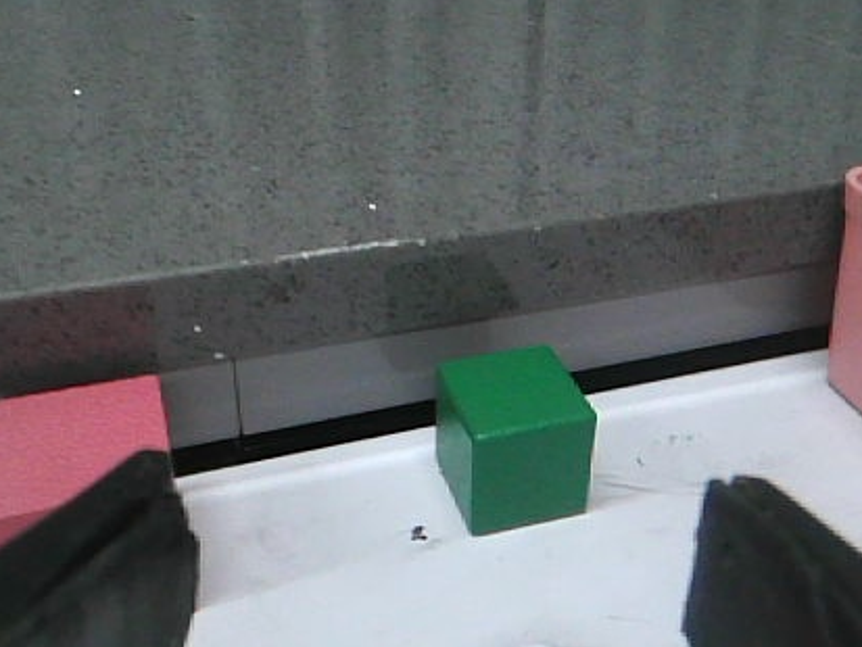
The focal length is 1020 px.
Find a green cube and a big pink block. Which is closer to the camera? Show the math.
Green cube: at (514, 414), depth ≈ 37.4 cm
Big pink block: at (46, 445), depth ≈ 33.7 cm
Comparison: 33.7 < 37.4
Closer to the camera: big pink block
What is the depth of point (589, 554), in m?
0.383
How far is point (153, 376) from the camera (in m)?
0.370
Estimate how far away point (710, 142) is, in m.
0.477
